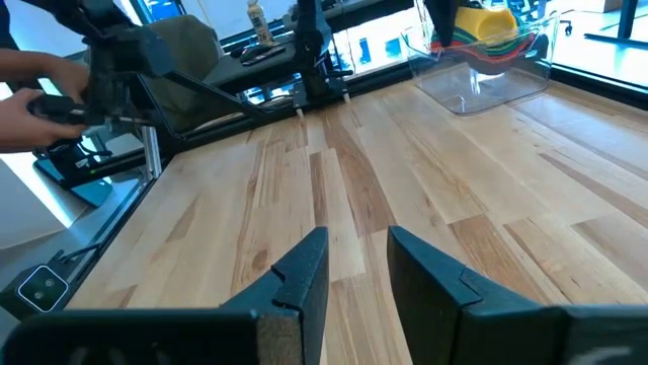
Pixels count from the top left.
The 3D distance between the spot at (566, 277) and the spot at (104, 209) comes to 361 centimeters.
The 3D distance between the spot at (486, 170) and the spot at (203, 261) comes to 35 centimeters.
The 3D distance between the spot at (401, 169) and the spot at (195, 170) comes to 41 centimeters.
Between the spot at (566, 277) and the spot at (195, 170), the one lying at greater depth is the spot at (195, 170).
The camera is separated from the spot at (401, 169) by 43 centimeters.
